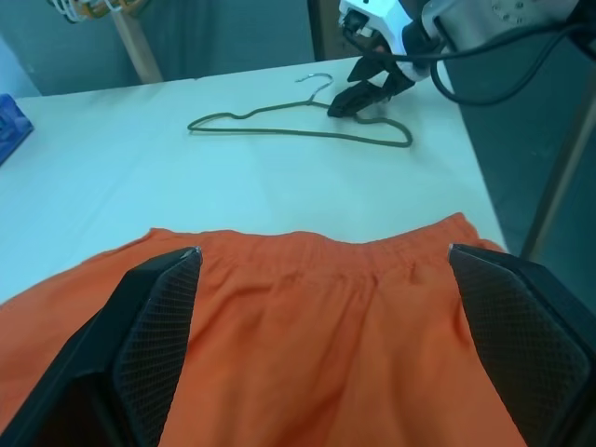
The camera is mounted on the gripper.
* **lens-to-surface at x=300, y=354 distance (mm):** 215
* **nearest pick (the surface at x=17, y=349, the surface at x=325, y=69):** surface at x=17, y=349
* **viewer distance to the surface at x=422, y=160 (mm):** 356
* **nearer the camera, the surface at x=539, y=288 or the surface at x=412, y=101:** surface at x=539, y=288
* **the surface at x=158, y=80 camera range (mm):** 702
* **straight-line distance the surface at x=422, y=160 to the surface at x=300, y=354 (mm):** 231
